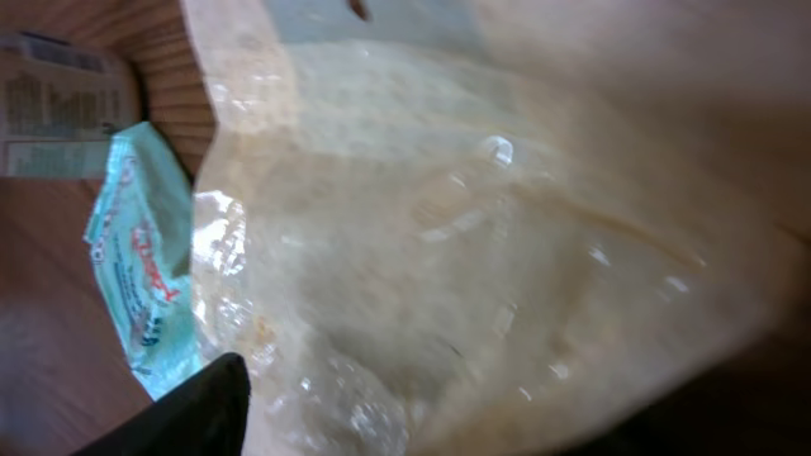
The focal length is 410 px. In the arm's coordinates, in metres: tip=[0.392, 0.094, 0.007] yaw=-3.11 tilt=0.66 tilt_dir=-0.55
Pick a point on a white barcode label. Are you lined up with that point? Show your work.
White barcode label: pixel (52, 52)
Spot straight below the gripper: (445, 347)
Error right in the picture ≈ -0.181 m
Error up in the picture ≈ 0.103 m
Picture right, in the arm's axes = (cos(yaw), sin(yaw)) = (cos(-3.11), sin(-3.11)) = (-1.000, -0.032)
Picture up, in the arm's axes = (-sin(yaw), cos(yaw)) = (0.032, -1.000)
Move = error right × picture right + error up × picture up = -0.181 × (-1.000, -0.032) + 0.103 × (0.032, -1.000) = (0.184, -0.097) m
New position = tip + move = (0.392, 0.094) + (0.184, -0.097) = (0.576, -0.003) m
Length of the move = √(0.184² + (-0.097)²) = 0.208 m
Lined up (within 0.02 m)? 0.208 ≥ 0.02, so no
